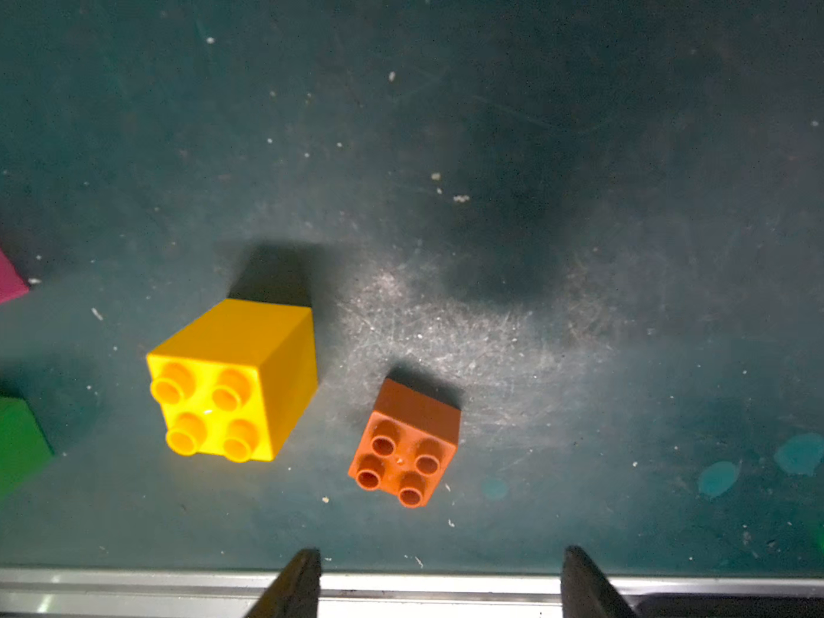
Tell me which way, left or right, the TCP should go for the yellow brick at (233, 370).
(A) right (B) left

(B) left

how much distance between gripper fingers and the orange brick at (410, 441)
(A) 4.7 cm (B) 3.1 cm

(A) 4.7 cm

Along the gripper's pointing direction, how far is the fingertip plane from the yellow brick at (233, 370)?
(A) 3.1 cm (B) 6.3 cm

(A) 3.1 cm

End effector frame, image vertical: up or down toward the yellow brick at (233, 370)?
(A) down (B) up

(B) up

